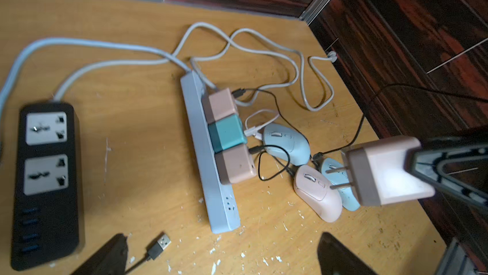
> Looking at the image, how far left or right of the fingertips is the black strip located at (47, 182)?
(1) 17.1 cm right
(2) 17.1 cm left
2
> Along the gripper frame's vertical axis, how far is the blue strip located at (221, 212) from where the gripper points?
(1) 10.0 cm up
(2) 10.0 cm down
2
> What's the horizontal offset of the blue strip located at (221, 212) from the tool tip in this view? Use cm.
0.4 cm right
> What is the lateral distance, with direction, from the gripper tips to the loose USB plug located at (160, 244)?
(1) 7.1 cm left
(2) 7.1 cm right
1
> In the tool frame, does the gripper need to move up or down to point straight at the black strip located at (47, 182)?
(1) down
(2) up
1
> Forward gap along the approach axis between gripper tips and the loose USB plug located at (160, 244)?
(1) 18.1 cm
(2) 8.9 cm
2
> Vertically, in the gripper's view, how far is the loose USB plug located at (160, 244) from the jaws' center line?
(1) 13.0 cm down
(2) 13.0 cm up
1
